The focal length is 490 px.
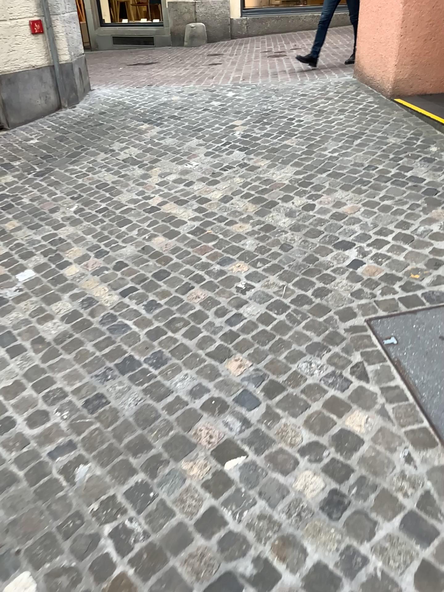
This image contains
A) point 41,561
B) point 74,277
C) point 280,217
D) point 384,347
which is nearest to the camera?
point 41,561

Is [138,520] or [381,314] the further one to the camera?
[381,314]

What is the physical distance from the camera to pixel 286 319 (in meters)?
2.21

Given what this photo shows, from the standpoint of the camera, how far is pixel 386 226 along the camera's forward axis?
2730mm

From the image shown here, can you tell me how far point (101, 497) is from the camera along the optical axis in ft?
5.24

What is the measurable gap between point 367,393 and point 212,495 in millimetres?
673

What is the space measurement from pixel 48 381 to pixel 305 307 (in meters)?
1.17

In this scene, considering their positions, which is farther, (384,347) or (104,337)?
(104,337)

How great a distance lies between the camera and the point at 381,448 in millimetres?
1609

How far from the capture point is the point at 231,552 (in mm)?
1396

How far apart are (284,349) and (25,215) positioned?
2.37 m

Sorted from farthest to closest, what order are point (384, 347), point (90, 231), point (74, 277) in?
1. point (90, 231)
2. point (74, 277)
3. point (384, 347)

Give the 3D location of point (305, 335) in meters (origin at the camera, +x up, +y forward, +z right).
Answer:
(-0.20, 2.11, 0.36)

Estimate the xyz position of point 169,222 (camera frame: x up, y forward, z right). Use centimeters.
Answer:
(43, 314, -33)

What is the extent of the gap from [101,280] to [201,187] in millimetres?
1157

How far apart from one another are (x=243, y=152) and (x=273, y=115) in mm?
906

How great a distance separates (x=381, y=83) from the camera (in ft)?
15.7

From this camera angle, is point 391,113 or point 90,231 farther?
point 391,113

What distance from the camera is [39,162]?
176 inches

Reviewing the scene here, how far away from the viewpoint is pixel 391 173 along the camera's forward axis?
327 centimetres

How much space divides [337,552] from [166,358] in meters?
1.03

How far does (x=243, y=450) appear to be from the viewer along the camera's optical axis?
1676mm

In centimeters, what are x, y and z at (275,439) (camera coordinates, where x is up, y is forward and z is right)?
(-51, 170, 19)
